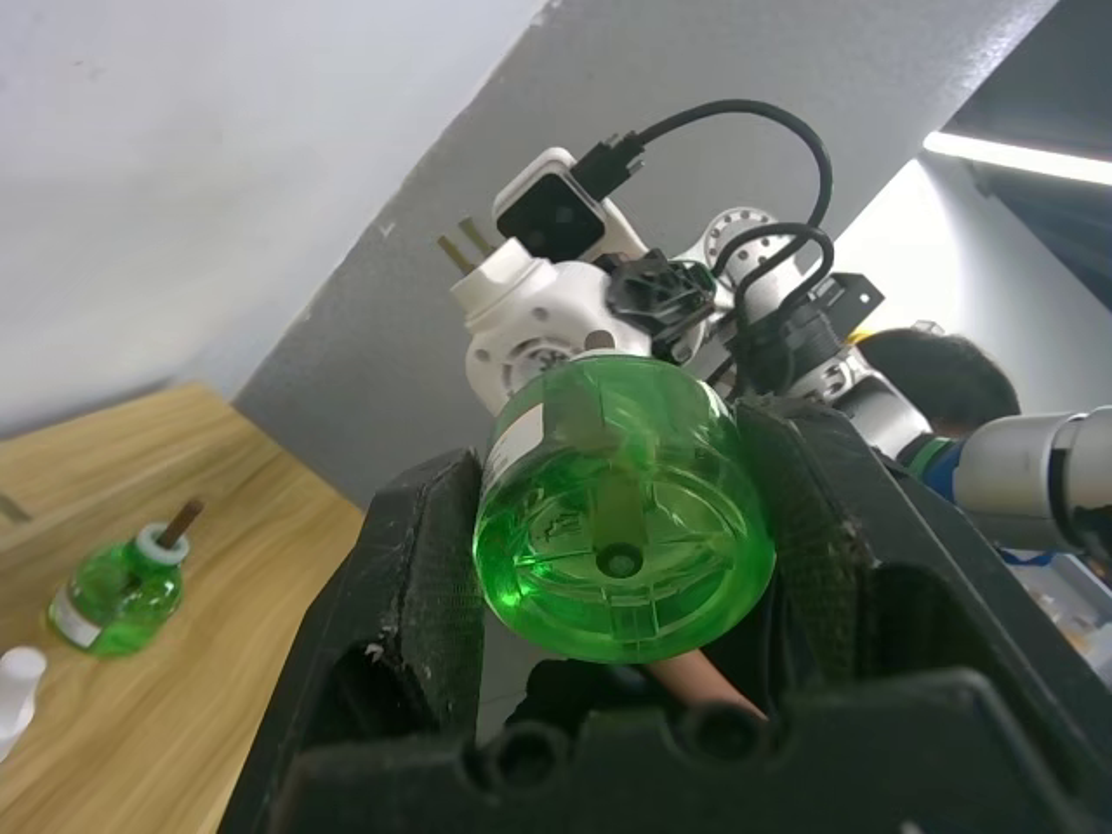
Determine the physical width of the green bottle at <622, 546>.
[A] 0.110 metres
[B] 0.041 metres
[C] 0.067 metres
[B]
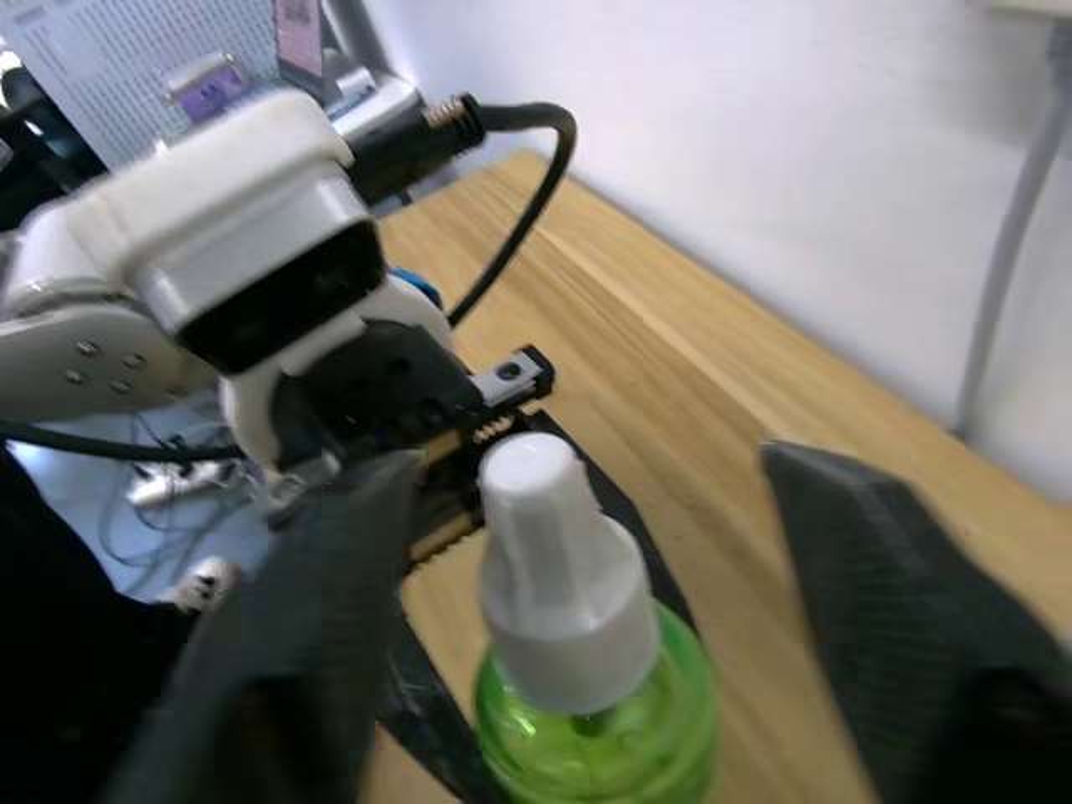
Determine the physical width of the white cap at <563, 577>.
0.023 metres
